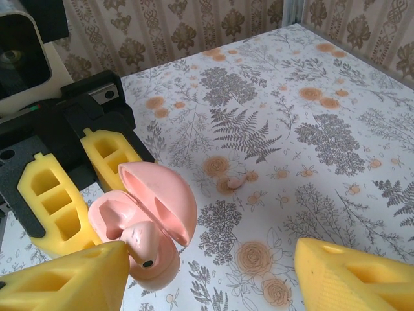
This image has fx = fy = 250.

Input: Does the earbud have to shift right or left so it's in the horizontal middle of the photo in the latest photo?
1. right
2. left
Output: 1
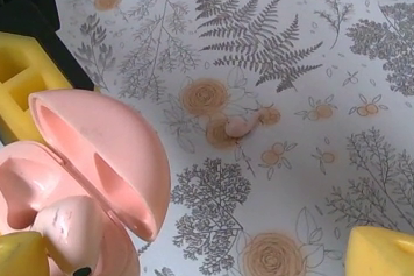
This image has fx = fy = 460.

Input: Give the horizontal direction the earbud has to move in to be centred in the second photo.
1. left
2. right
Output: 2
